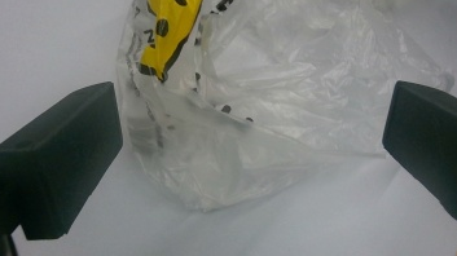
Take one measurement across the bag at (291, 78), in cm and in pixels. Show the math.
Physical size ≈ 30.5 cm
Edge pixels: (118, 78), (453, 78)
Apparent size = 453 - 118 = 335 px
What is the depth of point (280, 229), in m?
0.204
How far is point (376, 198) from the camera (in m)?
0.230
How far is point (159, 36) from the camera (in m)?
0.181
